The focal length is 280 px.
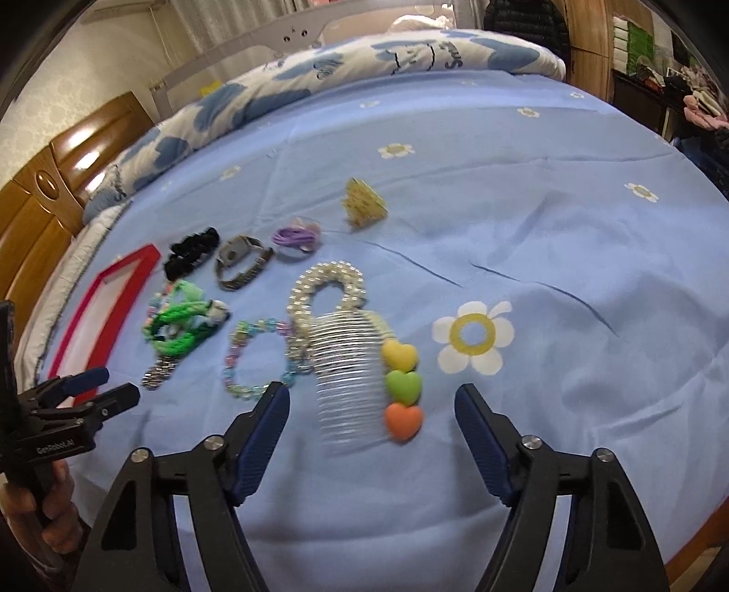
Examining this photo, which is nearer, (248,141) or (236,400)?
(236,400)

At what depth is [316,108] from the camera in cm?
59.8

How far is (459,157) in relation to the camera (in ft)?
0.96

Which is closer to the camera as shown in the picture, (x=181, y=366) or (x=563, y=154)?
(x=181, y=366)

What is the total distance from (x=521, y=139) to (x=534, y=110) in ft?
0.65

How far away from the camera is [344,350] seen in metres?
0.16

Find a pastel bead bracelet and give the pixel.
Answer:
(255, 355)

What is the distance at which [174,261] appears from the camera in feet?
0.90

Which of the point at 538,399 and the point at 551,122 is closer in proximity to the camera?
the point at 538,399

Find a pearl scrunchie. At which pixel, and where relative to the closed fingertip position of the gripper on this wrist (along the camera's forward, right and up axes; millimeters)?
(328, 286), offset (78, -33, 56)

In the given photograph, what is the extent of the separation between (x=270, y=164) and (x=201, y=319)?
12.54 inches

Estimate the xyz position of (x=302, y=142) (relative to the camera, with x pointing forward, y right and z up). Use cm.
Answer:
(43.3, -12.5, 30.9)

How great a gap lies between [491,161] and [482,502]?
0.33m

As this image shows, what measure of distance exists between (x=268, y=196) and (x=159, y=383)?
0.873ft

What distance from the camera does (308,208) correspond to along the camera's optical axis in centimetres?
28.8

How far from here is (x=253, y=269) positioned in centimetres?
23.7

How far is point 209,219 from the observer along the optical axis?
350 mm

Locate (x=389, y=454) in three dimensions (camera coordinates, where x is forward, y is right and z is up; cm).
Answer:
(12.6, 0.9, -7.0)

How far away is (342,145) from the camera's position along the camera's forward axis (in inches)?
15.04
